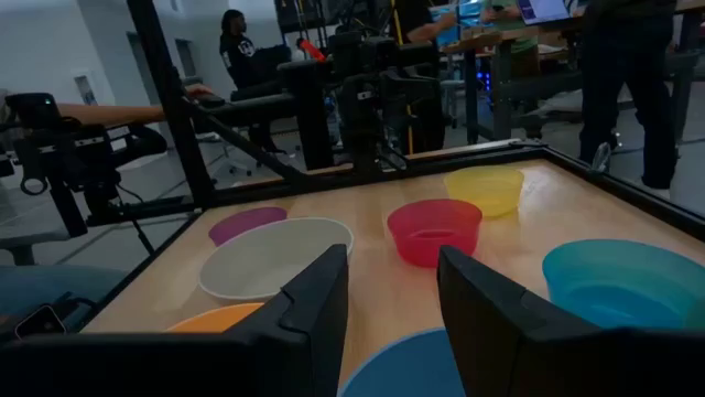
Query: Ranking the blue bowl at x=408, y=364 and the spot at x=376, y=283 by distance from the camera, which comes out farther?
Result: The spot at x=376, y=283
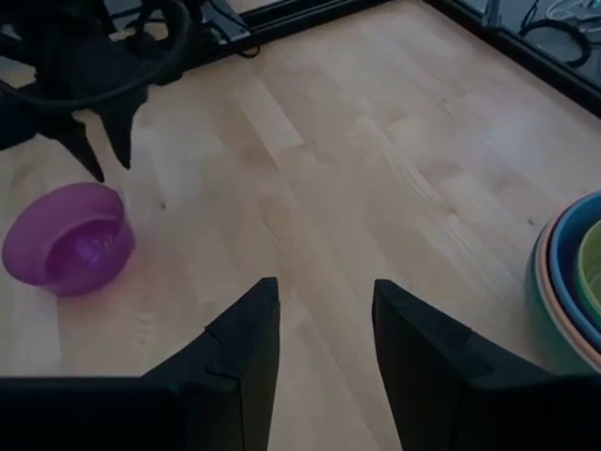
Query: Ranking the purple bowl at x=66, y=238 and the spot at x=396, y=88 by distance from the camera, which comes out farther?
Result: The spot at x=396, y=88
